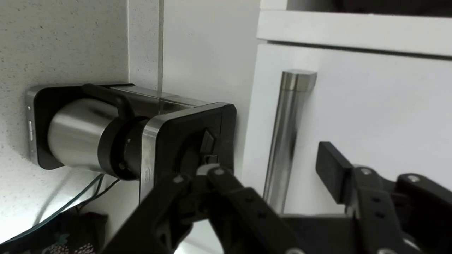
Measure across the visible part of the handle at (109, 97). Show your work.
Actual span: about 11.4 cm
Edges: (89, 83), (134, 115)
Span in the image = sqrt((134 - 89)^2 + (115 - 83)^2) = 55 px
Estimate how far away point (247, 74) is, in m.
0.59
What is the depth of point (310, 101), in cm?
17.9
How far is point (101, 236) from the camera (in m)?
0.97
